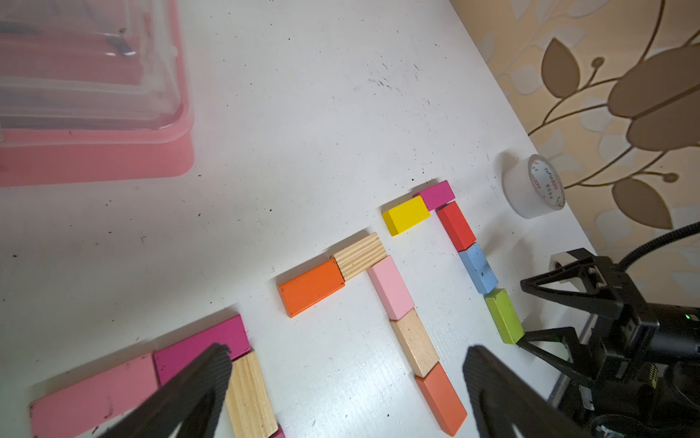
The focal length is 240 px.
**Question:** Can I get the width of the pink block seen at 385,276?
**Answer:** I'd say 3.1cm.

**Question:** How far are the blue block seen at 472,257 and the yellow block seen at 407,215 from each other?
**Answer:** Approximately 11.4cm.

**Question:** What's the camera's distance to the green block seen at 504,315?
**Answer:** About 32.6cm from the camera.

